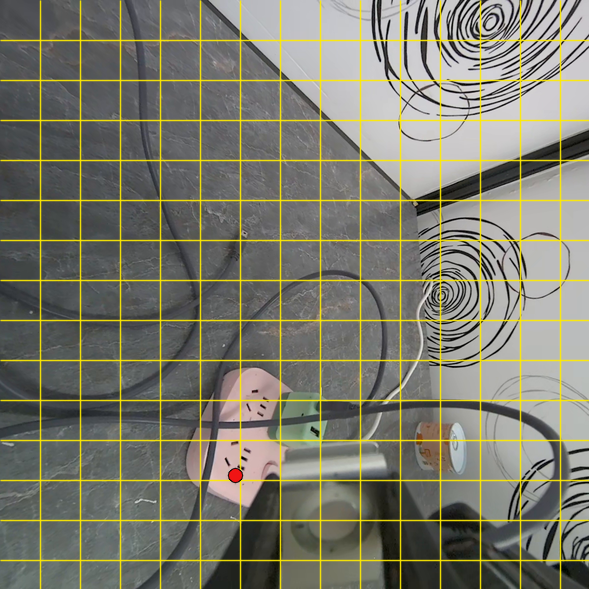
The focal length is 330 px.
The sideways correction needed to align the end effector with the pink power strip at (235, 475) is 3.1 in left.
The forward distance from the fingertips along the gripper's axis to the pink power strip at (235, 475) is 4.4 in.
